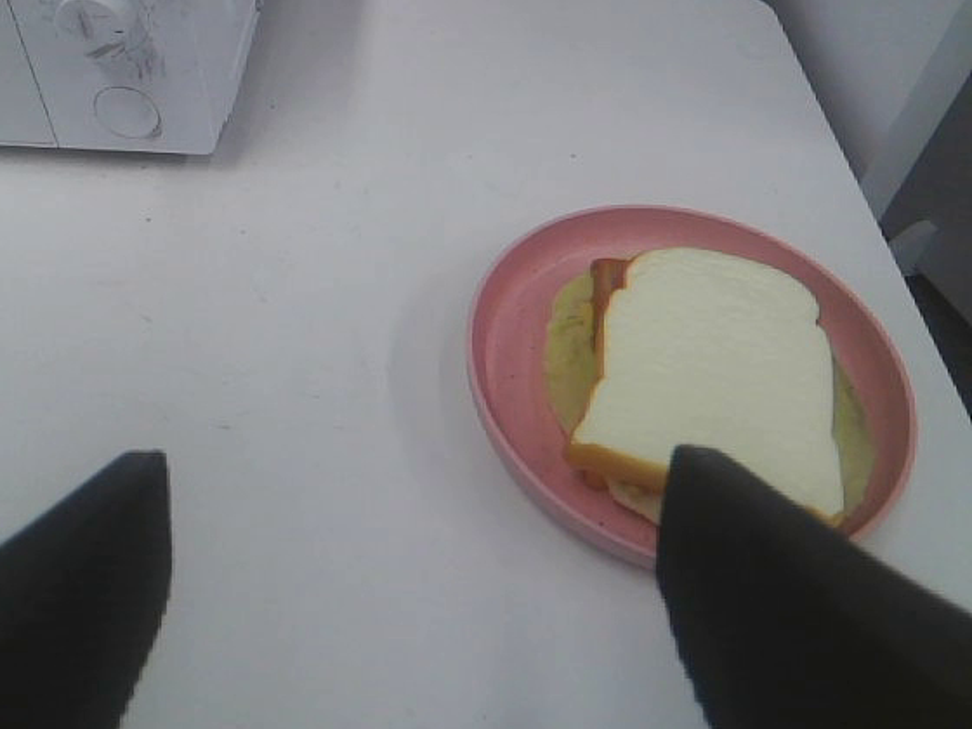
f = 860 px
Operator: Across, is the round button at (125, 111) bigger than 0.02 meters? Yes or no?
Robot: yes
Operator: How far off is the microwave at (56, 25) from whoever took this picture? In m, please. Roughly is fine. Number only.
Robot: 0.46
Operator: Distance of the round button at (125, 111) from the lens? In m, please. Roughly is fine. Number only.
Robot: 0.50
